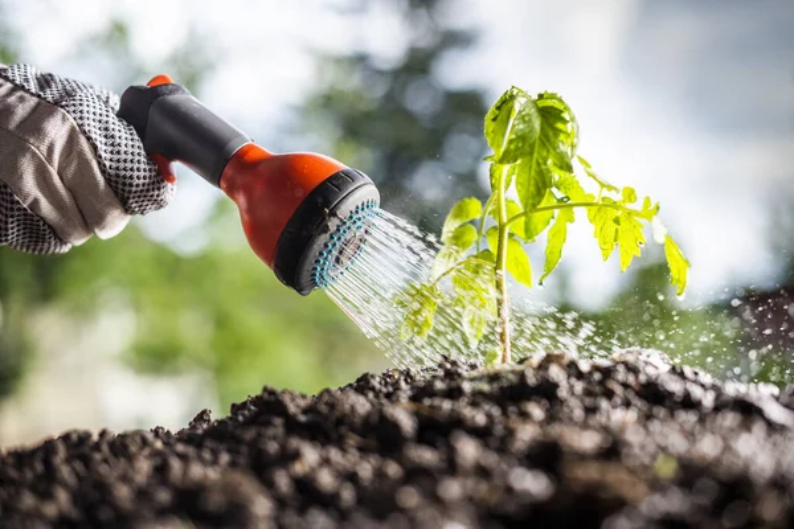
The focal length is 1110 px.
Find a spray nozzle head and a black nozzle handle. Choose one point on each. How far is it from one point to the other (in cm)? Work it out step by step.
Spray nozzle head: at (326, 232), depth ≈ 57.9 cm
Black nozzle handle: at (181, 128), depth ≈ 63.6 cm
Gap across the image ≈ 10.6 cm
Depth gap = 63.6 − 57.9 = 5.7 cm
Distance = √(gap across the image² + depth gap²) = √(10.6² + 5.7²) = 12.0 cm
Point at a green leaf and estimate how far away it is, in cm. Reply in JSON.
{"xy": [547, 151], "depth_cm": 57.3}
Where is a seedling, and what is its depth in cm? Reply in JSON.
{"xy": [526, 218], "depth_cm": 62.8}
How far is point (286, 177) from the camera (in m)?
0.591
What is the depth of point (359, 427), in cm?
48.3
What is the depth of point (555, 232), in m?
0.639
